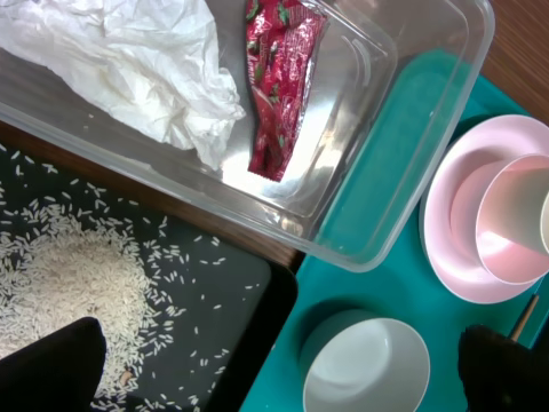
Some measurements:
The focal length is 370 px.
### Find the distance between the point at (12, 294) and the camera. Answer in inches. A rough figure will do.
11 inches

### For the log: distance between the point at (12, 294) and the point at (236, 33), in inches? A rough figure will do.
10 inches

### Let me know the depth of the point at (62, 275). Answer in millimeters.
277 millimeters

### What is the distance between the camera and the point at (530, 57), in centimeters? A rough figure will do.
36 centimeters

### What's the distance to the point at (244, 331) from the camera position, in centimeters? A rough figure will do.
33 centimeters

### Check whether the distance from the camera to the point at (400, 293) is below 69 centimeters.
Yes

